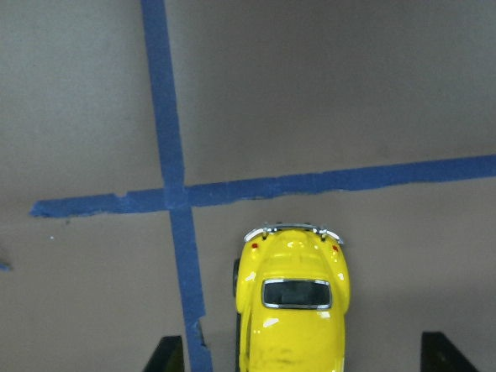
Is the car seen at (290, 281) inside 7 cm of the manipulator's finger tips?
yes
